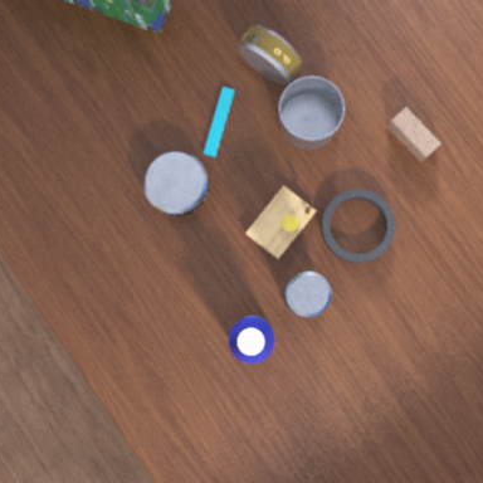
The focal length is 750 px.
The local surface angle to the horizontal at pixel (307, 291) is 0°.
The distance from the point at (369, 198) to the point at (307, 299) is 8 inches.
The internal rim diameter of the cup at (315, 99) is 3 inches.
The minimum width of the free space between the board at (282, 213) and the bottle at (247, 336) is 3 inches.
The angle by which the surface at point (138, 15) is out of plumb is 0°.
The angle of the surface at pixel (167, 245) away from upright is 90°.
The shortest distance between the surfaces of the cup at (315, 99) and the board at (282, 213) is 2 inches.
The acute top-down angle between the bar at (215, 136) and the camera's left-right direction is 74°.
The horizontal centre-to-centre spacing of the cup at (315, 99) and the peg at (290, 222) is 6 inches.
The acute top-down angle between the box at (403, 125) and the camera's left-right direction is 48°.
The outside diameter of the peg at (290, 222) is 1 inch.
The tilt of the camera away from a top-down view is 5°.
